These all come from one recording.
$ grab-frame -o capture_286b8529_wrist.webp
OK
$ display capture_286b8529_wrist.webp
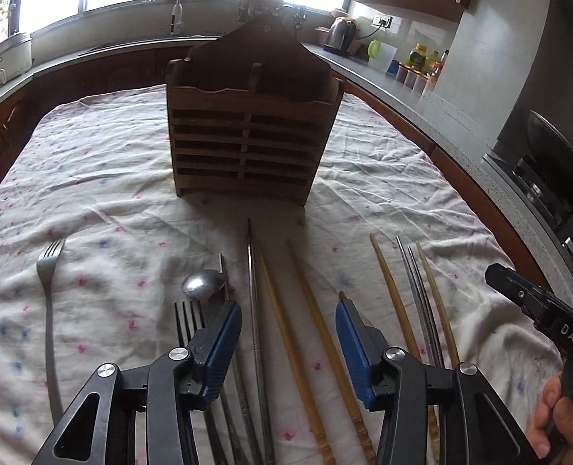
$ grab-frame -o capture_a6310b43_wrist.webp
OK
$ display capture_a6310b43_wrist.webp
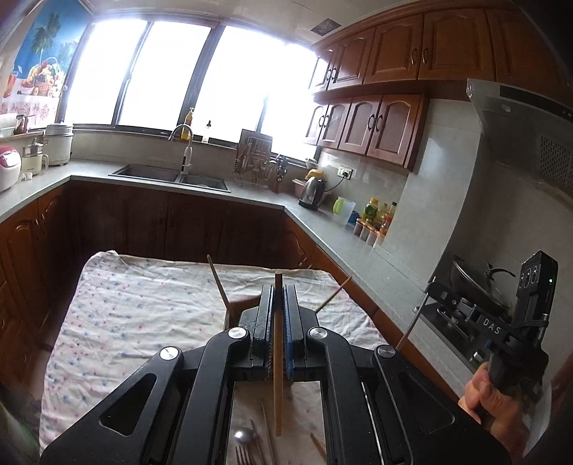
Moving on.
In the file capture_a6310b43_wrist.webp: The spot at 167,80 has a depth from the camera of 140.7 cm.
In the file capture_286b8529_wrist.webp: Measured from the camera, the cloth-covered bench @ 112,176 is 25.0 cm away.
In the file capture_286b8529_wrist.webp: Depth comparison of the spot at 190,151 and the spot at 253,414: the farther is the spot at 190,151.
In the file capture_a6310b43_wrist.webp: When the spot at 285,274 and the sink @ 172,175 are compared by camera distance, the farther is the sink @ 172,175.
